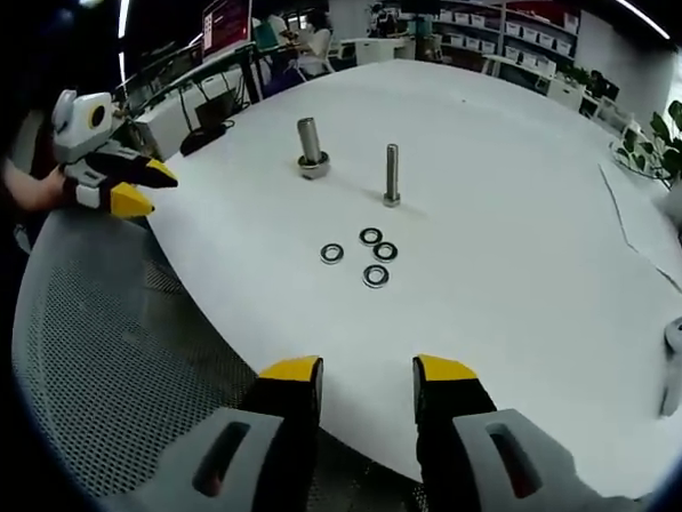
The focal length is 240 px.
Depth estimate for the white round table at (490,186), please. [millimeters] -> 226 millimeters, roughly.
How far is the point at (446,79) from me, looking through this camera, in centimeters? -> The camera is 55.5 centimeters from the point at (446,79).
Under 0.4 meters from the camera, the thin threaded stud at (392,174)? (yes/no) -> yes
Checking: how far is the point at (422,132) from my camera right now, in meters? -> Looks like 0.314 meters.
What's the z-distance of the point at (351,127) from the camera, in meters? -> It's 0.343 meters away.
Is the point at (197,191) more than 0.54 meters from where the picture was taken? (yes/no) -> no
